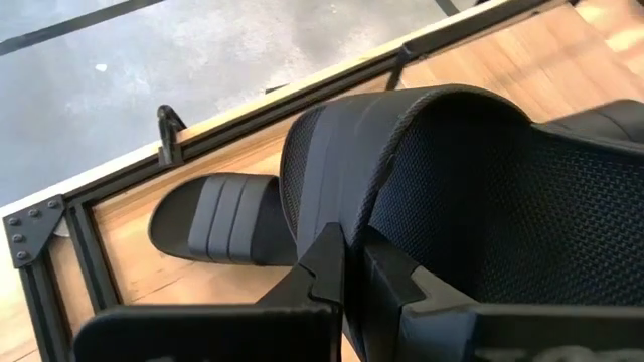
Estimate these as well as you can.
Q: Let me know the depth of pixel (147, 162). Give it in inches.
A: 15.2
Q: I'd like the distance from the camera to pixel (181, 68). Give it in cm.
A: 146.9
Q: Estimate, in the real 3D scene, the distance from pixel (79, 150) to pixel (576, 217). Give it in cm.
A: 161.9
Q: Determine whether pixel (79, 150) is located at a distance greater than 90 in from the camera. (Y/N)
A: N.
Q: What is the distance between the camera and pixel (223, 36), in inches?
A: 60.8
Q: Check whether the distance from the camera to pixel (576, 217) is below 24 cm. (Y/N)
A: Y.
